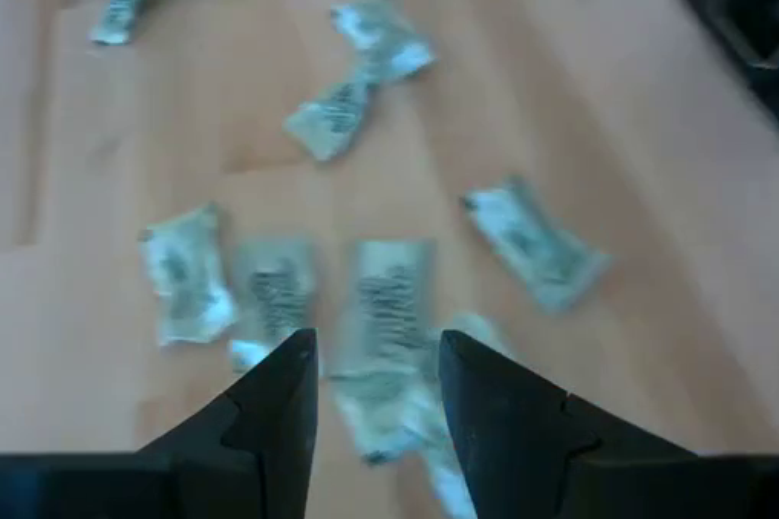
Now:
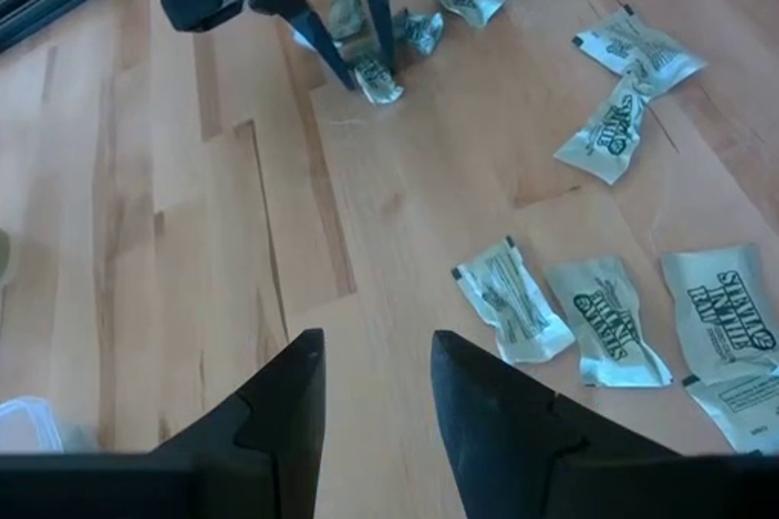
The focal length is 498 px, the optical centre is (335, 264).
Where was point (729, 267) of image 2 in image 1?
[406, 260]
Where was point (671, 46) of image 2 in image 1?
[411, 35]
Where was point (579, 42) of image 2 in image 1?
[333, 13]
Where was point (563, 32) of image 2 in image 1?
[324, 2]
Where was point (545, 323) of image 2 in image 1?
[214, 300]
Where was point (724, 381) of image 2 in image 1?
[363, 377]
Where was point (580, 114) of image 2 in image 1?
[317, 85]
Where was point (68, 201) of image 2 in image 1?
out of view
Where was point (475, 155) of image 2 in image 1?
[205, 110]
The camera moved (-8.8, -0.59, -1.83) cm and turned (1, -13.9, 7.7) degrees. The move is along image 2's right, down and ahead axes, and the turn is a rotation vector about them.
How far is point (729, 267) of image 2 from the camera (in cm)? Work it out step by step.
Same point in image 1: (406, 260)
Lens distortion: small
Without the rotation = (406, 260) rotated by (-1, 13.9, -7.7) degrees = (535, 250)
Shift in x = 535 - 729 = -194 px
Pixels from centre = 535 - 335 = 200 px
Depth = (focal length · move right - pixels from centre · move ahead) / shift = (498 · (-8.8) - 200 · (-1.83)) / (-194) = (-4382.4 - (-366)) / (-194) = -4016.4 / (-194) = 20.7 cm
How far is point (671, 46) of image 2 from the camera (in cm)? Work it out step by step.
Same point in image 1: (411, 35)
Lens distortion: small
Without the rotation = (411, 35) rotated by (-1, 13.9, -7.7) degrees = (507, 15)
Shift in x = 507 - 671 = -164 px
Pixels from centre = 507 - 335 = 172 px
Depth = (focal length · move right - pixels from centre · move ahead) / shift = (498 · (-8.8) - 172 · (-1.83)) / (-164) = (-4382.4 - (-314.76)) / (-164) = -4067.64 / (-164) = 24.8 cm
